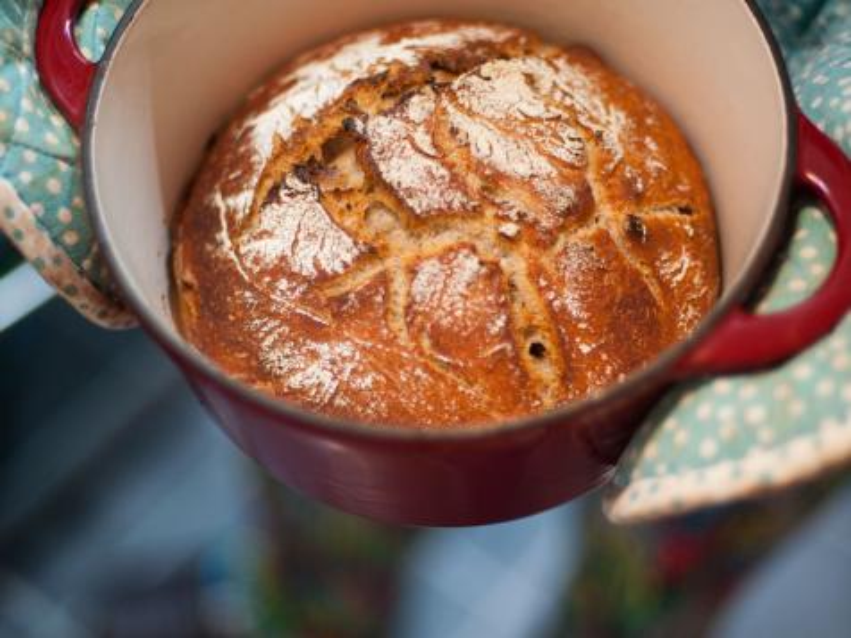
Determine whether the round loaf of bread is narrower than 11 inches. Yes or no?
=> yes
For this image, determine the depth of the round loaf of bread. (Unit: inches)
=> 21.2 inches
